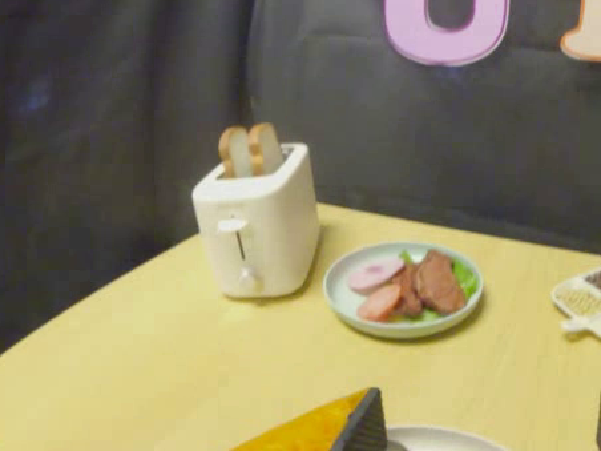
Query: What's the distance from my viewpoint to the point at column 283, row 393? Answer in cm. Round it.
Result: 45 centimeters
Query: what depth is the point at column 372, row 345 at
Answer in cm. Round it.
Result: 50 centimeters
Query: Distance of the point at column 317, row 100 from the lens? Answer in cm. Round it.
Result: 96 centimeters
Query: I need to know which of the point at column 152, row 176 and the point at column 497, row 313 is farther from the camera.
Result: the point at column 152, row 176
